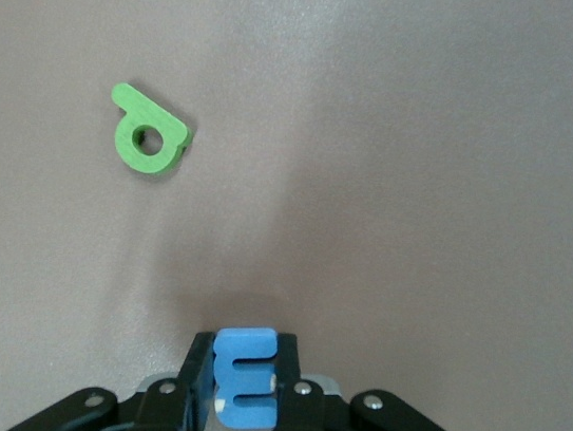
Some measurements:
Query: If you measured straight from the spot at (19, 427) to the spot at (328, 371) with a ruler, what would you get?
1: 0.45 m
2: 0.21 m
3: 0.10 m
Result: 3
Query: Estimate the distance between the camera and the spot at (328, 371).
1: 0.11 m
2: 0.34 m
3: 0.16 m
4: 0.23 m
Result: 3
Query: Which lies at a shorter distance from the camera: the spot at (139, 70) or the spot at (168, 418)?
1: the spot at (139, 70)
2: the spot at (168, 418)
Result: 2
Query: Estimate depth: the spot at (245, 356).
1: 0.15 m
2: 0.23 m
Result: 1
Query: How far does the camera sit from the spot at (19, 427)?
1: 0.21 m
2: 0.10 m
Result: 2
Query: Guess how far the spot at (378, 173) is from the lens.
1: 0.15 m
2: 0.09 m
Result: 1
